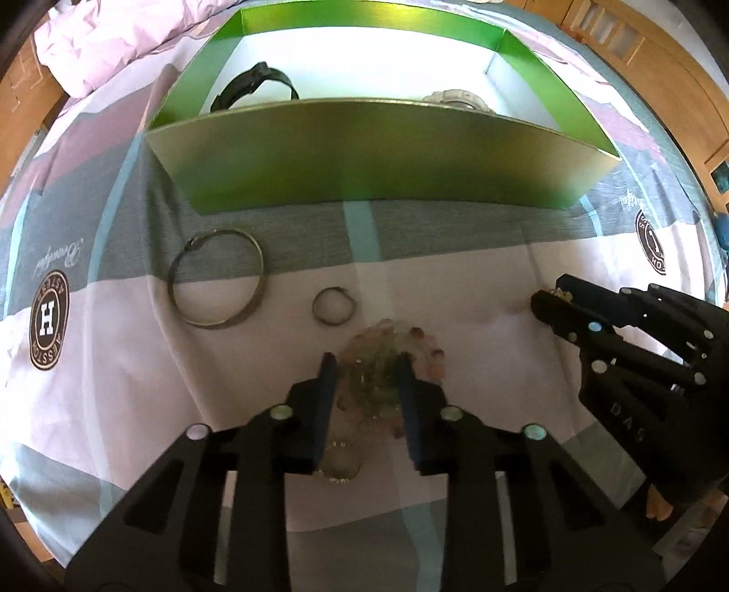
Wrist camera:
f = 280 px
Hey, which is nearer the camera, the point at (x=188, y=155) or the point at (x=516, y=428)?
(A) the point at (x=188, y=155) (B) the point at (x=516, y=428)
A

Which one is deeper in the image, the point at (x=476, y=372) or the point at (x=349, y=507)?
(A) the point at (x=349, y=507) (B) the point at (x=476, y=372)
B

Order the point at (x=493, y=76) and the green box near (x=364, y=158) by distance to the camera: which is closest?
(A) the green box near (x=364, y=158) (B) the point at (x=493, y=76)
A

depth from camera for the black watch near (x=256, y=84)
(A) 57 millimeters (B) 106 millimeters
B

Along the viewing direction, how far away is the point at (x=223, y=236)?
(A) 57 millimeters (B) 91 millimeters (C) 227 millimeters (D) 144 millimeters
D

